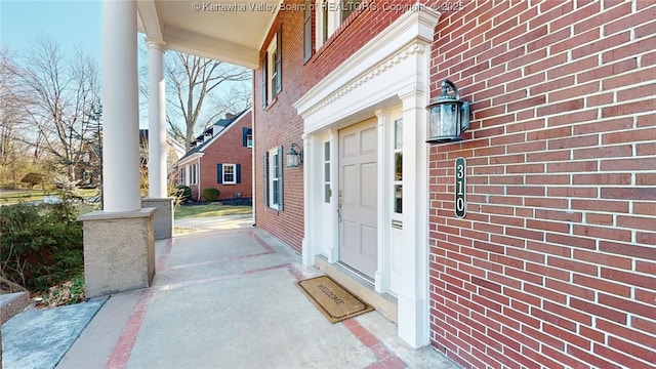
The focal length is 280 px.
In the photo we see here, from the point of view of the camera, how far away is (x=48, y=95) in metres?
9.43

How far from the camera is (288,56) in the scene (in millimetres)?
5738

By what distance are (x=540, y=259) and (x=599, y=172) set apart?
569 millimetres

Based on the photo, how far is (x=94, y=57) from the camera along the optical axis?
34.4 feet

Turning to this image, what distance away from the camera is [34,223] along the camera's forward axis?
4.73m

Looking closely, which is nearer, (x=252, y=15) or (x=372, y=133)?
(x=372, y=133)

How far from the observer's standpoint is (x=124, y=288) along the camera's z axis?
3.56m

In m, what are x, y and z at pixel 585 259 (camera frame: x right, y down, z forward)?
(1.35, 0.40, 1.46)

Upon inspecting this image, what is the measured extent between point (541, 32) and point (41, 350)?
433 centimetres

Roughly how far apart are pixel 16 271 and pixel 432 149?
639 cm

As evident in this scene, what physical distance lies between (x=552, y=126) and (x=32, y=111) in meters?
12.6

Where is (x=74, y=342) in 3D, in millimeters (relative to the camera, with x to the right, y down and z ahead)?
(-2218, 1384, 2432)

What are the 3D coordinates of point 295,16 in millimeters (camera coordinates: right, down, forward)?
(-614, -3187, 5289)

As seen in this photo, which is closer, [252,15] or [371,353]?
[371,353]

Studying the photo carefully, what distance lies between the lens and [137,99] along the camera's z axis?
3721mm

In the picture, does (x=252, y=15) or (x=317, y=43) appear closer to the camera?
(x=317, y=43)

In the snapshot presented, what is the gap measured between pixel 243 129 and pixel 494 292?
1845 cm

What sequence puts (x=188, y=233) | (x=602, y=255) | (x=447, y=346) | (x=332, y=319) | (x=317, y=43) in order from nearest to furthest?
1. (x=602, y=255)
2. (x=447, y=346)
3. (x=332, y=319)
4. (x=317, y=43)
5. (x=188, y=233)

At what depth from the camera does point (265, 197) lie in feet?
24.5

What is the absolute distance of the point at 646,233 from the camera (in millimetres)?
1271

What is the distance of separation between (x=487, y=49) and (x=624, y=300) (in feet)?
5.34

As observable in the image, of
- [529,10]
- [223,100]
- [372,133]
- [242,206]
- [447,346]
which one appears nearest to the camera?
[529,10]

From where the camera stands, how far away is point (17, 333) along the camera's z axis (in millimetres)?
2543
